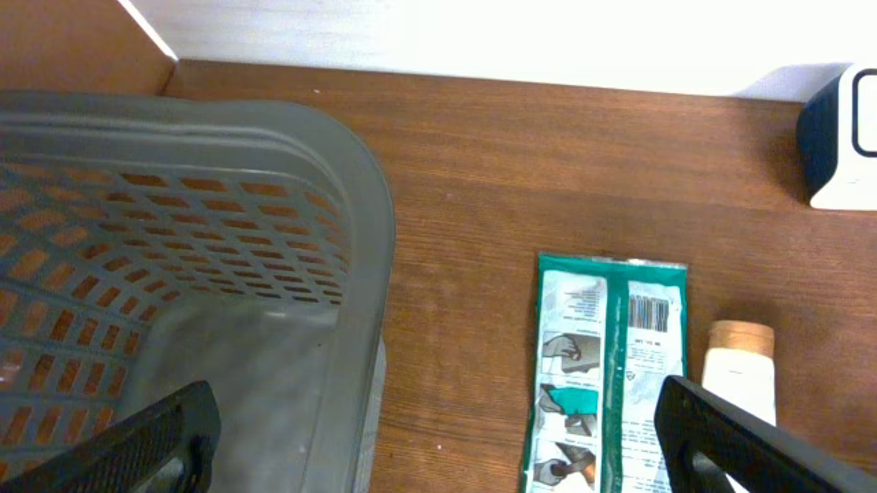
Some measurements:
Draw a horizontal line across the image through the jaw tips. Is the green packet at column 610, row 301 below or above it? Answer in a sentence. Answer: In the image, the green packet at column 610, row 301 is above the jaw tips.
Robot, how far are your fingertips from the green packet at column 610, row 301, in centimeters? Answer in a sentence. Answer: The straight-line distance between the gripper tips and the green packet at column 610, row 301 is 36.7 centimetres.
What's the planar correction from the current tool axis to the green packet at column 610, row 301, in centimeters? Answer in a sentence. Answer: To line the gripper up with the green packet at column 610, row 301 in its own frame, it should move 16.2 centimetres to the right and 16.1 centimetres down.
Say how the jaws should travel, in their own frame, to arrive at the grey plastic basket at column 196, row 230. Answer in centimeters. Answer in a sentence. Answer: In the end effector's own frame, reaching the grey plastic basket at column 196, row 230 takes a move of 16.7 centimetres to the left, 5.1 centimetres down and 20.7 centimetres forward.
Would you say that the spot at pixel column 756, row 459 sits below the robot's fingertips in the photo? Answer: Yes.
